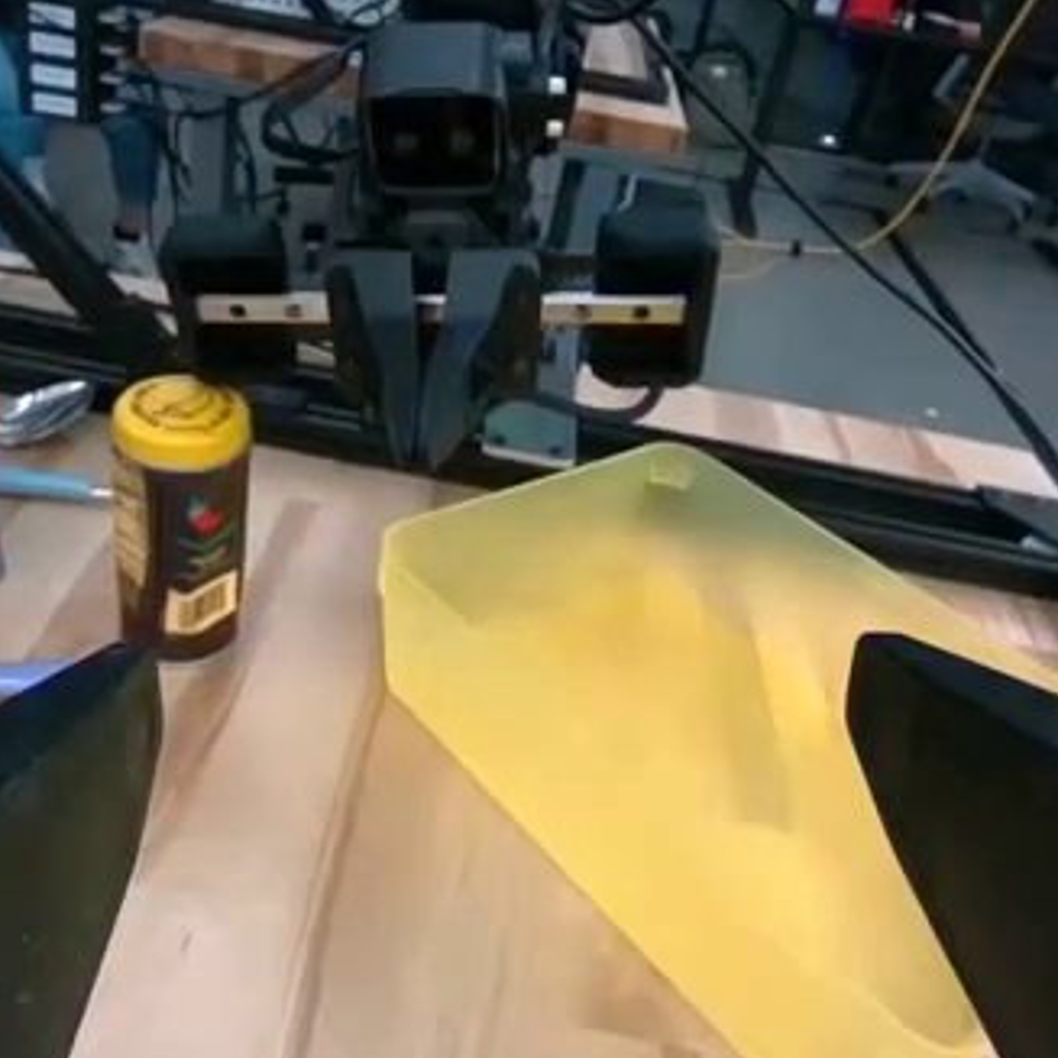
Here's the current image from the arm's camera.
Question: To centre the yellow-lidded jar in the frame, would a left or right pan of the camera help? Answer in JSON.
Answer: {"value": "left"}

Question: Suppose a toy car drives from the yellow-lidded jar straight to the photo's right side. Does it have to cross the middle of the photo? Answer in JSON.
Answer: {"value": "yes"}

